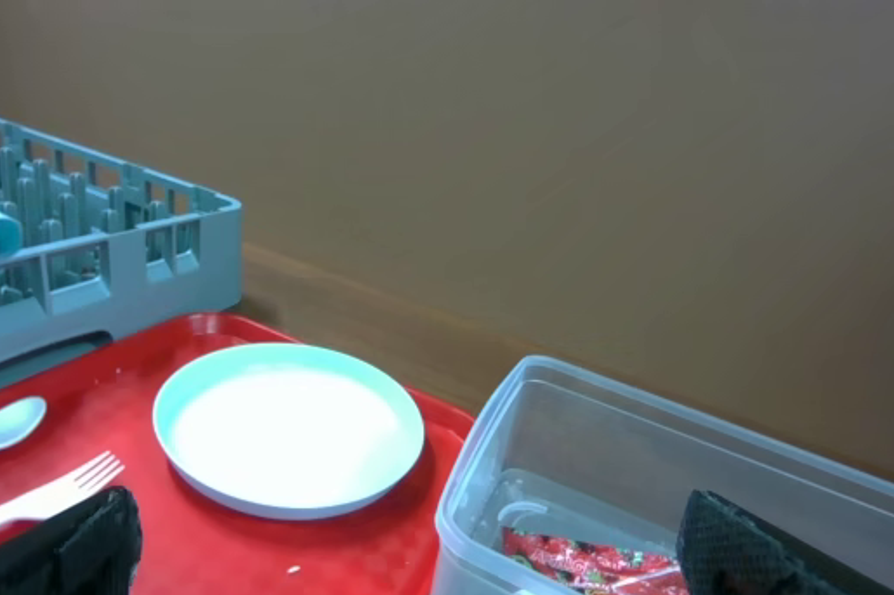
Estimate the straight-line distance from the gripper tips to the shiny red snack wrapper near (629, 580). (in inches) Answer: 11.2 in
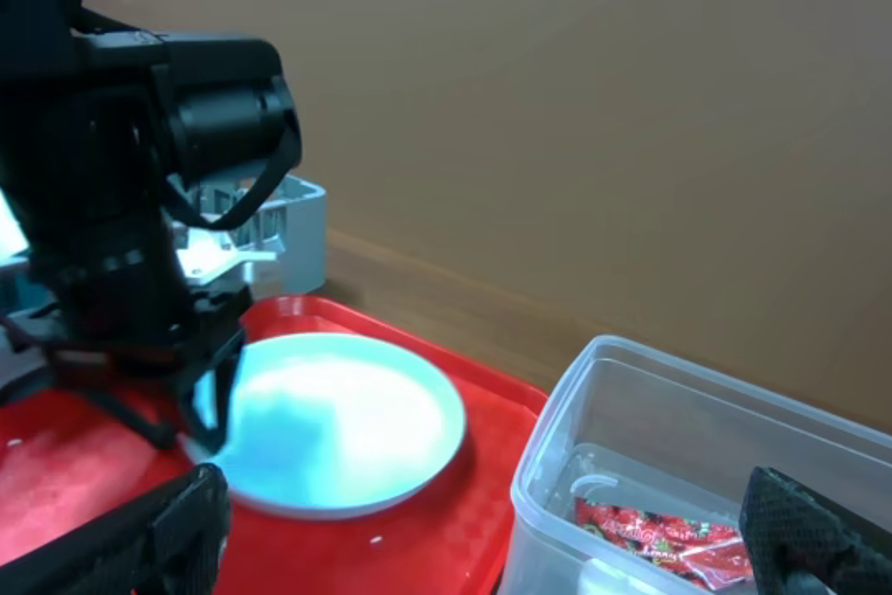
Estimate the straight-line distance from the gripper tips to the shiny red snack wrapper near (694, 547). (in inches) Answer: 11.2 in
